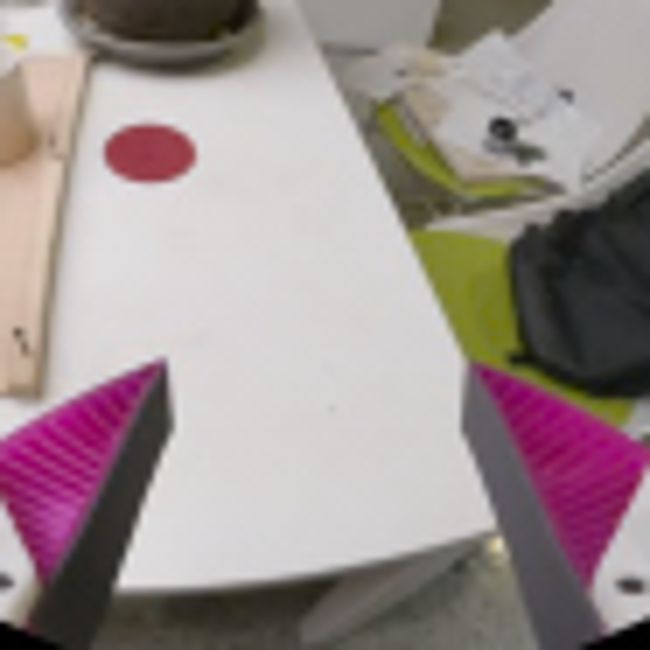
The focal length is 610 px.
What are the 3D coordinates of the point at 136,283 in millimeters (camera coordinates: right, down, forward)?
(-148, -28, 469)

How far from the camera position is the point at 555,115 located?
1249 mm

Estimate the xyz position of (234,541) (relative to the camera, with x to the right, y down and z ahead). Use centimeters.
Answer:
(-5.4, 13.9, 36.2)

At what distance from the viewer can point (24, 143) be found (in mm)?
514

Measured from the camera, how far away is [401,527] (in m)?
0.386

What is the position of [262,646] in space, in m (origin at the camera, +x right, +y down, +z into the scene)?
(-0.108, 0.606, 0.996)

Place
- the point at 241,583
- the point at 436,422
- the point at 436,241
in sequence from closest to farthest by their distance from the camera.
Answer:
the point at 241,583
the point at 436,422
the point at 436,241

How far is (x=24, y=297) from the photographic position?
1.394 ft

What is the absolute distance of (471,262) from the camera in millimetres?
988

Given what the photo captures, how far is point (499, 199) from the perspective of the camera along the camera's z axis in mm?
1074

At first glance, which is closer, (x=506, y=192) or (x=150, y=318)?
(x=150, y=318)

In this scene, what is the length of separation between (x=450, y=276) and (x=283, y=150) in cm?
44.5

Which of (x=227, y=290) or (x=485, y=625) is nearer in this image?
(x=227, y=290)

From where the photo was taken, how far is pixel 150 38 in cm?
64.9

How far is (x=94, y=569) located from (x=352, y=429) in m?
0.331

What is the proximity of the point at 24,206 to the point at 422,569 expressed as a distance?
0.519 m

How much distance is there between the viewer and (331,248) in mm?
534

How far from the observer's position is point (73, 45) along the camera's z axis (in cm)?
65.9

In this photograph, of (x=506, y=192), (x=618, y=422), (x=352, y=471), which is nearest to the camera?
(x=352, y=471)

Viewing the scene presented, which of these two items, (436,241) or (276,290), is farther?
(436,241)

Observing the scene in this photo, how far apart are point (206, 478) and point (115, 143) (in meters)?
0.355

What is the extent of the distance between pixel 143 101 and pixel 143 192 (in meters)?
0.154

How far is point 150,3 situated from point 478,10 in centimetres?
283.4
